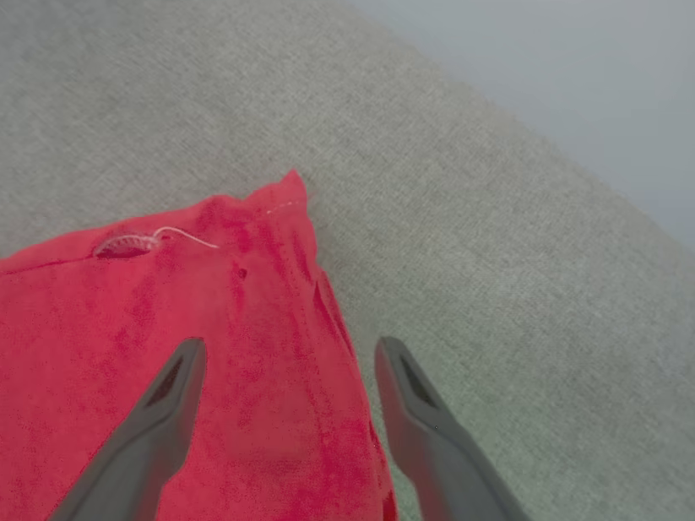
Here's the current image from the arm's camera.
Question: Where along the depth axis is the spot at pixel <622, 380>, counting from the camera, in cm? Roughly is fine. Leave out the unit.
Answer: 18

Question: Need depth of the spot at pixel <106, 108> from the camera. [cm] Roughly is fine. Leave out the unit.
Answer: 17

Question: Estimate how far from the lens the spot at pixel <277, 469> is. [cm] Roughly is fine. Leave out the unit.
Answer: 14

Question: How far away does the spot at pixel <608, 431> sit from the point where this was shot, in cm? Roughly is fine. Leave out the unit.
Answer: 17

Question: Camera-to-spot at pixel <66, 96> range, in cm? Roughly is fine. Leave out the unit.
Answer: 17

